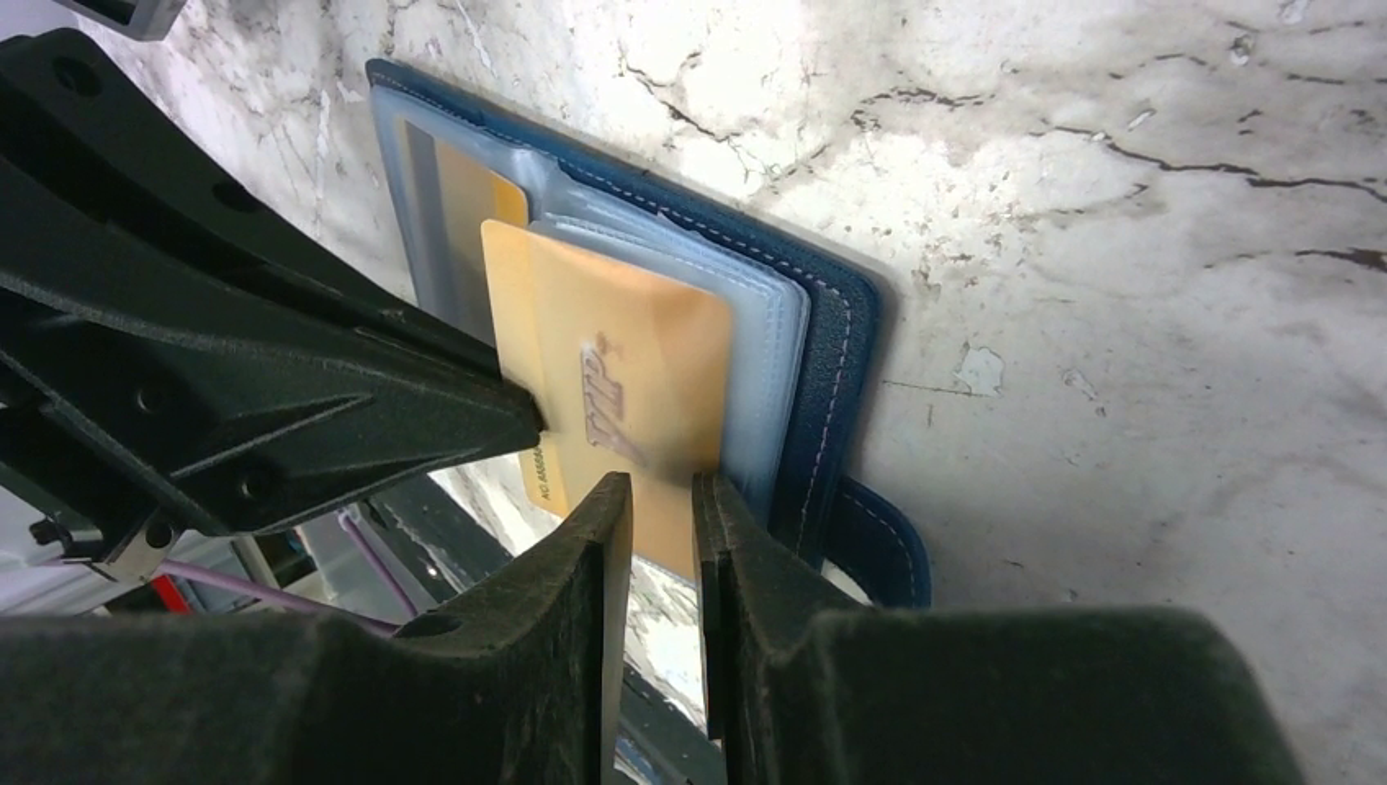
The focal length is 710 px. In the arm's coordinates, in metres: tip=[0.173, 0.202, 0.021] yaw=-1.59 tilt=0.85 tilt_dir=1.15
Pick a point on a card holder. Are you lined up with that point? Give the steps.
Card holder: at (888, 565)
Going straight down, the gripper lands at: (676, 478)
Error right in the picture ≈ 0.046 m
Error up in the picture ≈ 0.003 m
Picture right, in the arm's axes = (cos(yaw), sin(yaw)) = (cos(-1.59), sin(-1.59)) = (-0.019, -1.000)
Picture up, in the arm's axes = (-sin(yaw), cos(yaw)) = (1.000, -0.019)
Move = error right × picture right + error up × picture up = 0.046 × (-0.019, -1.000) + 0.003 × (1.000, -0.019) = (0.002, -0.046) m
New position = tip + move = (0.173, 0.202) + (0.002, -0.046) = (0.175, 0.156) m
Distance to move = √(0.002² + (-0.046)²) = 0.046 m
Lined up (within 0.02 m)? 0.046 ≥ 0.02, so no
